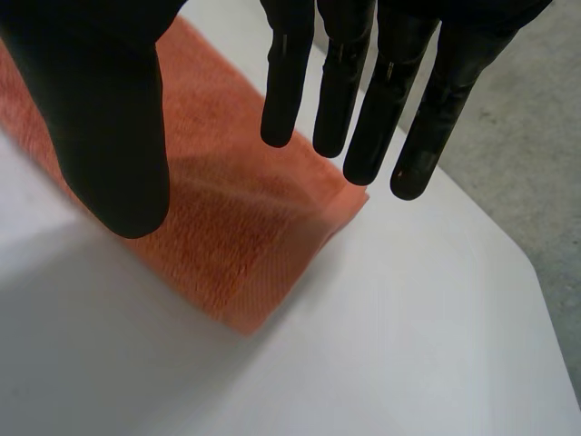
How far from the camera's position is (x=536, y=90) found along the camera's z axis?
537 millimetres

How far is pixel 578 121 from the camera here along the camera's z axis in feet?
1.731

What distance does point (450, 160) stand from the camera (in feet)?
2.043

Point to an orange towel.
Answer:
(228, 255)

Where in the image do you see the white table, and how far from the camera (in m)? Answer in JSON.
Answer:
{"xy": [363, 355], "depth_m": 0.212}

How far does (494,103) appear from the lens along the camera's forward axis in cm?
56.6

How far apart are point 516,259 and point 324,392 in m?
0.494

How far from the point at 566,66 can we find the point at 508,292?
34.7cm

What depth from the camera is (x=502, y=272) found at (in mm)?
459

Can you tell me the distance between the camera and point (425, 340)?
0.846 feet

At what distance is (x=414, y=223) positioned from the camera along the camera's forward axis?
39.9 centimetres

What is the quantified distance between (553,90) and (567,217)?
0.204m

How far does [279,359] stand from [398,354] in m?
0.094

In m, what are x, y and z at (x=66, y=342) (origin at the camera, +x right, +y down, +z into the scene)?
(-0.082, 0.048, 0.132)

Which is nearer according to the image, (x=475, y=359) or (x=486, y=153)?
(x=475, y=359)

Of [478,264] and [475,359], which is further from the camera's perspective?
[478,264]

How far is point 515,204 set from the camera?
0.602m

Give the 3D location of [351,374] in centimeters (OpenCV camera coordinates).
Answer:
(3.6, 8.9, 19.8)

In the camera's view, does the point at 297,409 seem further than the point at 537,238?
No
